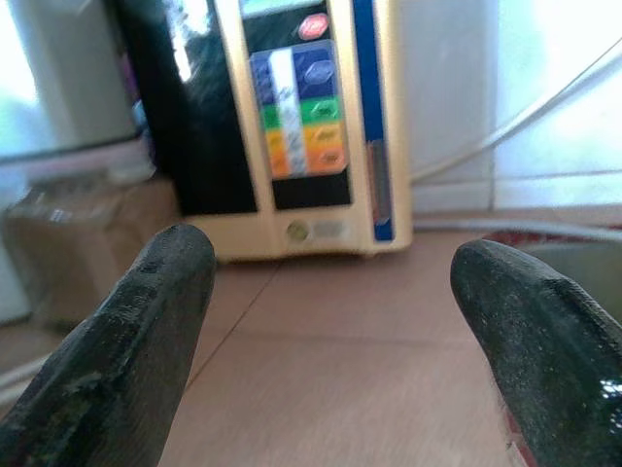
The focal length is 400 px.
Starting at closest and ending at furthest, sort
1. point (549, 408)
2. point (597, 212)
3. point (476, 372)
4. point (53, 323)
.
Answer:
point (549, 408), point (476, 372), point (53, 323), point (597, 212)

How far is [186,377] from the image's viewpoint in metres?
0.084

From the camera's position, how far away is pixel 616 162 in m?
0.427

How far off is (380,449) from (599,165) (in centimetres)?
41.9

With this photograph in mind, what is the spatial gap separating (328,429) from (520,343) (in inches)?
6.17

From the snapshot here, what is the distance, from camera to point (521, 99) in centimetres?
42.9

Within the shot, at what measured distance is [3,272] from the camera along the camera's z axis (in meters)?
0.342

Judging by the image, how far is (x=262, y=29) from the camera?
0.996ft

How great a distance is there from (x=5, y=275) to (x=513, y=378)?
410mm

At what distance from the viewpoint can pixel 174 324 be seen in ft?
0.244

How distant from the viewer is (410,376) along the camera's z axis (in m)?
0.234

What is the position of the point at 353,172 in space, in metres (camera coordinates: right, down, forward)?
(0.035, -0.051, 0.330)

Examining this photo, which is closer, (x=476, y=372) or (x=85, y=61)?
(x=476, y=372)

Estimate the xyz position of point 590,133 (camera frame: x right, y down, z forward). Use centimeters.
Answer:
(30.8, -11.0, 42.4)

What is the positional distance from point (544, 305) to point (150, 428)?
0.072m

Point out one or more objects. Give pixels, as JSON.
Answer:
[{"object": "water ioniser", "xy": [302, 127]}]

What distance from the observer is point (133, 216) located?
30.9 cm

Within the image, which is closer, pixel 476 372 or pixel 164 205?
pixel 476 372
